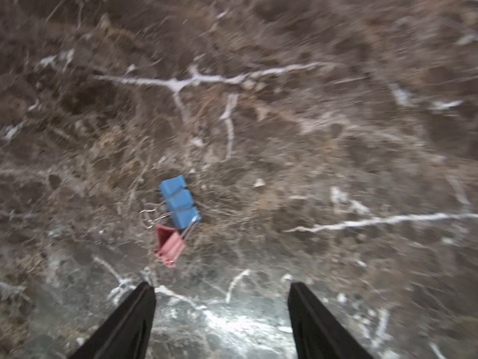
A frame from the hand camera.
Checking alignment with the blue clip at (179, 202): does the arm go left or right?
left
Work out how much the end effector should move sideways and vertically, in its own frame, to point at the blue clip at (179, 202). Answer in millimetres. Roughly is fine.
left 45, then down 30
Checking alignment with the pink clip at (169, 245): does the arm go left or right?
left
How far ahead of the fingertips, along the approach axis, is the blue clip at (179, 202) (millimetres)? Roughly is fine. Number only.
119
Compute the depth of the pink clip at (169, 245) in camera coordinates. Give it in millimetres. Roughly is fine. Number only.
187
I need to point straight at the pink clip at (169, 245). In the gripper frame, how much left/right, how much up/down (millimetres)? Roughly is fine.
left 48, then down 48
